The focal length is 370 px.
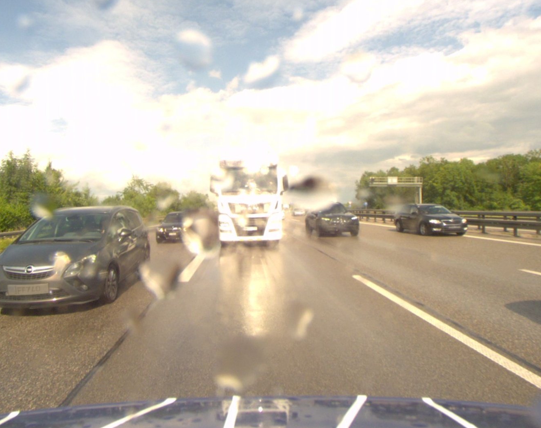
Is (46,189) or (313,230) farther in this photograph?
(46,189)

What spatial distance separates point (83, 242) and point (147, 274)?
5.74 ft

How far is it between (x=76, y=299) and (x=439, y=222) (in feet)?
51.3

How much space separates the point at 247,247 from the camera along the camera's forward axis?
13.7 m

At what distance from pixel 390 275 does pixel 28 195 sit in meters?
23.8

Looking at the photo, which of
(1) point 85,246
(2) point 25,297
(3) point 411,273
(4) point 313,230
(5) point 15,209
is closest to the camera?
(2) point 25,297

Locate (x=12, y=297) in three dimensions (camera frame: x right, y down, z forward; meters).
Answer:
(-3.61, 1.17, 4.85)

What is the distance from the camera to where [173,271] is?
9684 mm

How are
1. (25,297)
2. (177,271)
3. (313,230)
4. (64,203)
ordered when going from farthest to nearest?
(64,203) > (313,230) > (177,271) > (25,297)

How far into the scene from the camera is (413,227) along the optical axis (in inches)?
721

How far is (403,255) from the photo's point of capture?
11788mm

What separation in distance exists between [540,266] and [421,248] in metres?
8.99

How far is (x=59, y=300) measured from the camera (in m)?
4.98

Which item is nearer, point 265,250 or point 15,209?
point 265,250

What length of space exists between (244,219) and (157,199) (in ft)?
190

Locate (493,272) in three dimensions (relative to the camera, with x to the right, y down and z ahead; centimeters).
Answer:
(500, 132, 894)

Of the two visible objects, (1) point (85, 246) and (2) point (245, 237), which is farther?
(2) point (245, 237)

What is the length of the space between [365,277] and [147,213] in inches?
2008

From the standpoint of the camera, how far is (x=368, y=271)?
9.22 metres

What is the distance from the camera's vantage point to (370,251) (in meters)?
13.0

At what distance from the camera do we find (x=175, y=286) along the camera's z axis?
25.4 feet

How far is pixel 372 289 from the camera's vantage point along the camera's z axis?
7.31 metres

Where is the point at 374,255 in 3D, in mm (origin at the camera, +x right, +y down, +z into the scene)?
(3154, 1298, 11957)
